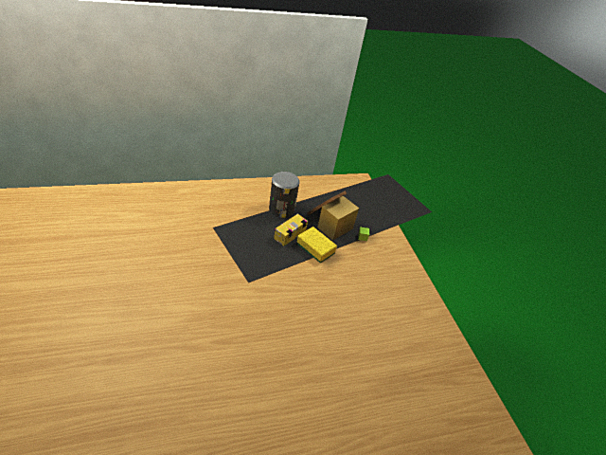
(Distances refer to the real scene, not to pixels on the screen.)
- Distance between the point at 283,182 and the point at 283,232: 135 mm
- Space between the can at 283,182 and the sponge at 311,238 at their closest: 83 mm
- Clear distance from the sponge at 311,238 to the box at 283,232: 14 mm
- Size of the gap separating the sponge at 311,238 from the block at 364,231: 90 mm
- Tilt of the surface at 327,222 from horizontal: 90 deg
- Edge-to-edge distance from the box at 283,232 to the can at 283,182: 29 mm
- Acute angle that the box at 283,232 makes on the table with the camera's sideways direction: 49 deg
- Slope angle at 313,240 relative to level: 1 deg
